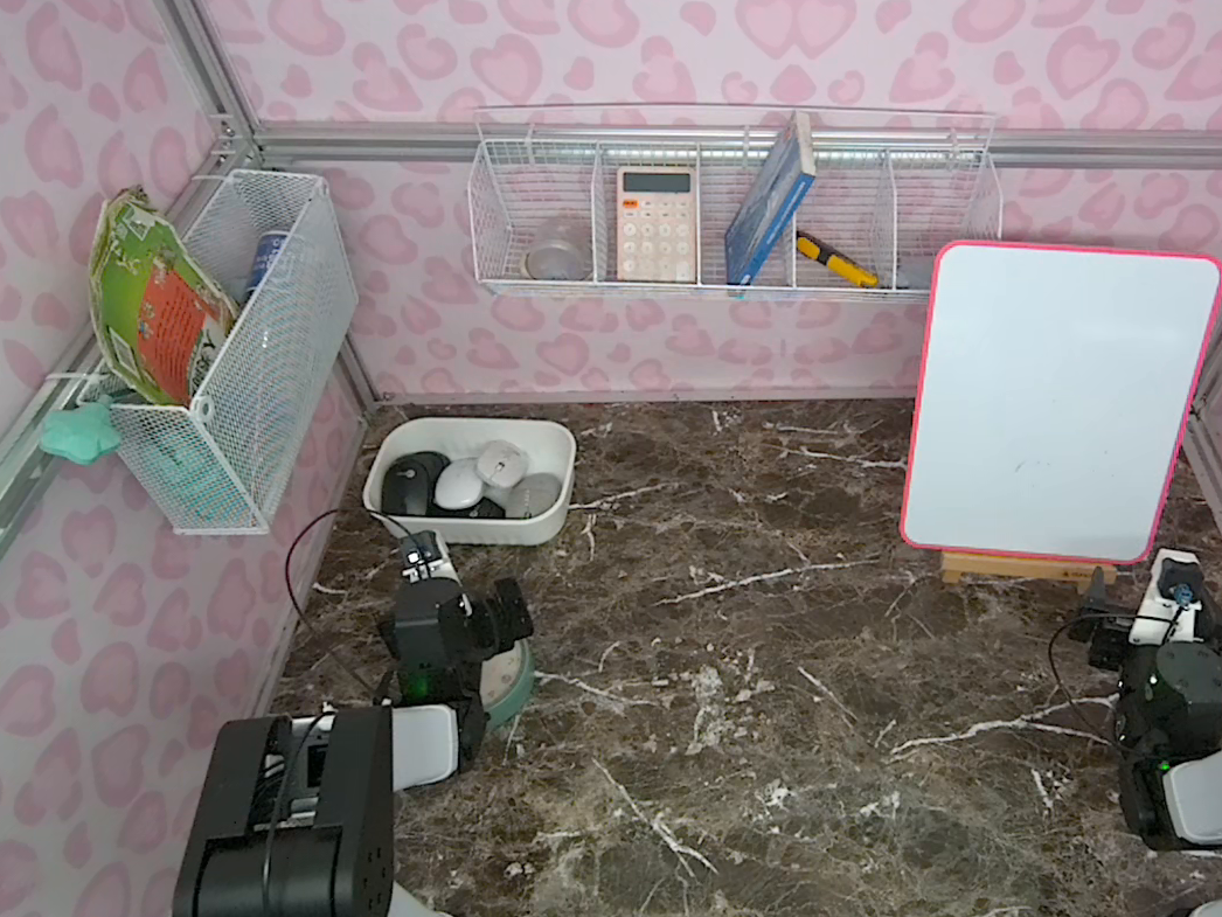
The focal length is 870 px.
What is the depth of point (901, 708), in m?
0.940
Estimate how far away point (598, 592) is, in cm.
103.1
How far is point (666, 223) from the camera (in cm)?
96.8
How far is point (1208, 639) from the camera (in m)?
0.811
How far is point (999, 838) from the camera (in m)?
0.853
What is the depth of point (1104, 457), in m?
0.941
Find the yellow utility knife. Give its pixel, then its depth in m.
(841, 265), 0.995 m
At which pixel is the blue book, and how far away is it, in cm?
(761, 228), 92.1 cm
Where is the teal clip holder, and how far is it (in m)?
(84, 439), 0.631 m
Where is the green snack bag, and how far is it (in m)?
(157, 311), 0.751 m
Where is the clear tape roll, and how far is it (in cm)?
(549, 261), 99.2 cm
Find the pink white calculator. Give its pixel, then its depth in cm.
(657, 233), 96.8 cm
